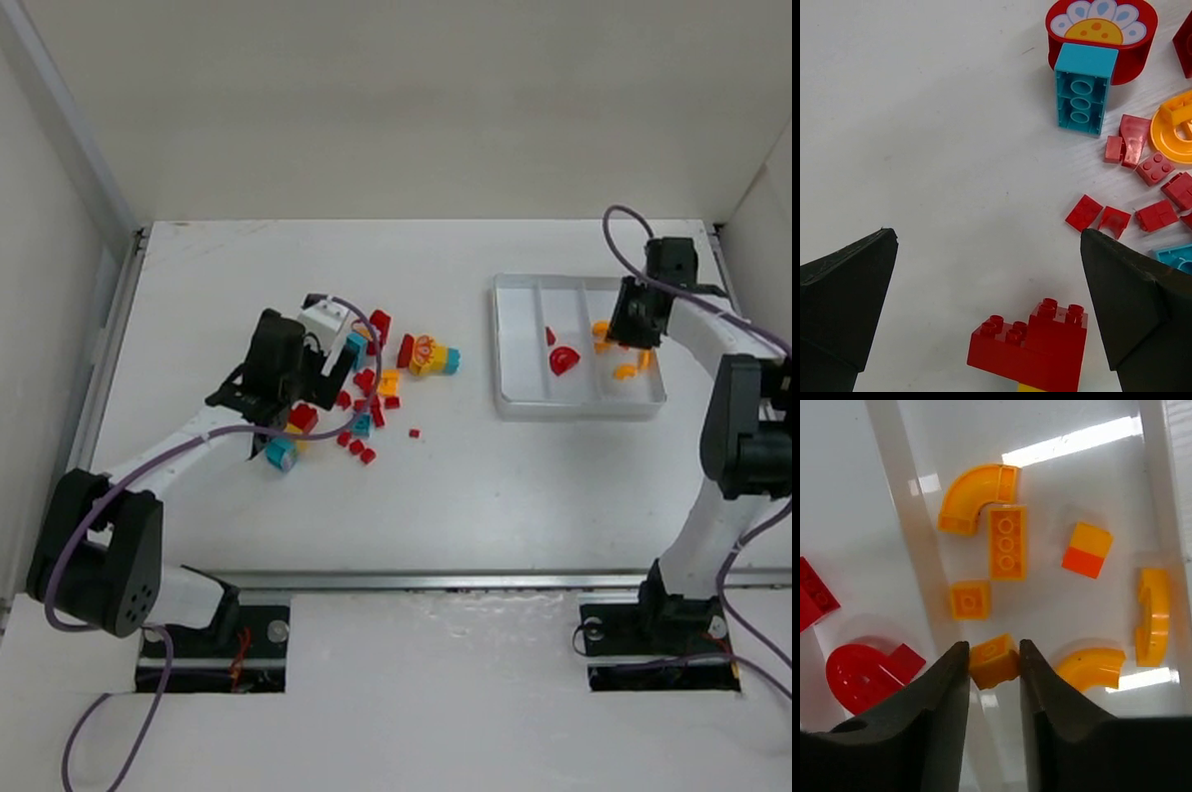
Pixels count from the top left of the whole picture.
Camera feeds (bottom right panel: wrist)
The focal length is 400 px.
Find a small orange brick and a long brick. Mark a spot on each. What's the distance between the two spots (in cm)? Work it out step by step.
Small orange brick: at (994, 663), depth ~ 14.1 cm
Long brick: at (1006, 541), depth ~ 17.4 cm
Gap in the image plane ~ 4.8 cm
Depth gap = 17.4 - 14.1 = 3.3 cm
Straight-line distance = sqrt(gap in the image plane**2 + depth gap**2) = sqrt(4.8**2 + 3.3**2) = 5.8 cm
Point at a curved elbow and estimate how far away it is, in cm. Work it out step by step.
Pixel: (976, 495)
Edge pixels: (938, 526), (1016, 467)
Size in the image = sqrt((1016 - 938)**2 + (526 - 467)**2) = 98 px
Physical size ~ 4.2 cm
Depth = focal length * physical size / size in the image = 400 * 4.2 / 98 = 17.1 cm
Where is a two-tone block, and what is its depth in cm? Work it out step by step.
Pixel: (1087, 549)
Edge pixels: (1078, 573), (1096, 526)
Size in the image = sqrt((1096 - 1078)**2 + (573 - 526)**2) = 50 px
Physical size ~ 2.1 cm
Depth = focal length * physical size / size in the image = 400 * 2.1 / 50 = 16.8 cm
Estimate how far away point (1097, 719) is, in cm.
7.7
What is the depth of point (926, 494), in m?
0.18
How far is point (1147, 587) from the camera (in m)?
0.17
